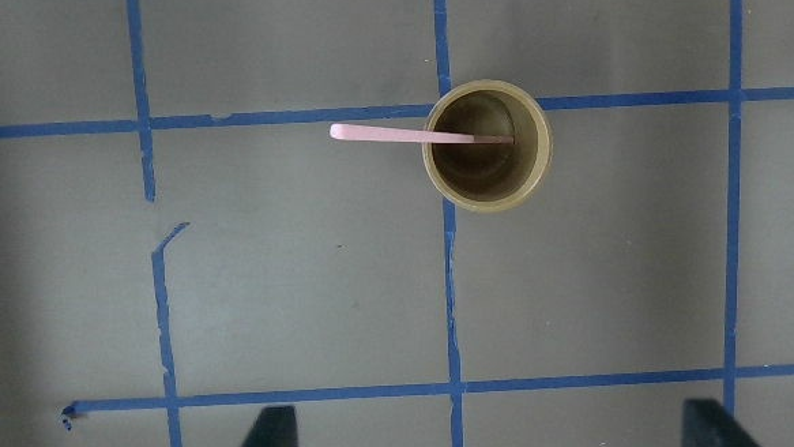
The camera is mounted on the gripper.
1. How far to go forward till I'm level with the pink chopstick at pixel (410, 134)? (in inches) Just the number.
8.5
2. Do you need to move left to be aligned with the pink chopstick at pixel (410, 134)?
Yes
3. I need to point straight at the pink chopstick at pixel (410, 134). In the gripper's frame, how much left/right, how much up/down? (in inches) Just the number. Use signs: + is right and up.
-1.1, 2.8
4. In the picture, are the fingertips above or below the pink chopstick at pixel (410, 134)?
Below
